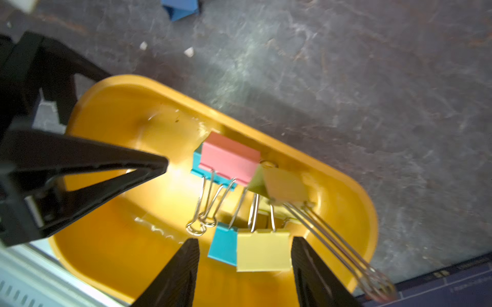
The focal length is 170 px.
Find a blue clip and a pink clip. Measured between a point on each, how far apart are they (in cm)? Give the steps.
Blue clip: pixel (217, 181), depth ≈ 18.9 cm
Pink clip: pixel (228, 157), depth ≈ 15.2 cm
Gap in the image plane ≈ 3.0 cm
Depth gap = 18.9 - 15.2 = 3.7 cm
Total distance = sqrt(gap in the image plane^2 + depth gap^2) = sqrt(3.0^2 + 3.7^2) = 4.8 cm
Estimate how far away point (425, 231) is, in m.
0.20
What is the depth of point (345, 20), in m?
0.17
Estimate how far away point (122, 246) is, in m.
0.17
